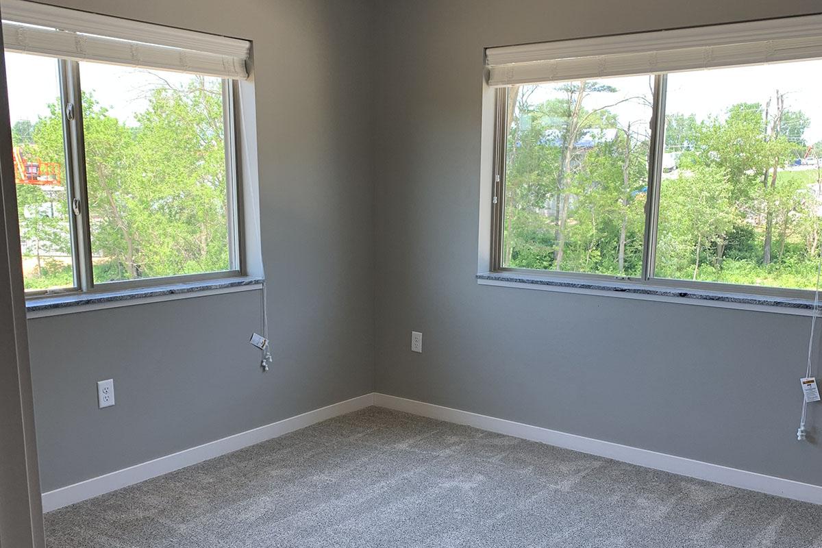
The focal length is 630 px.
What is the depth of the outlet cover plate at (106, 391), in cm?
266.6
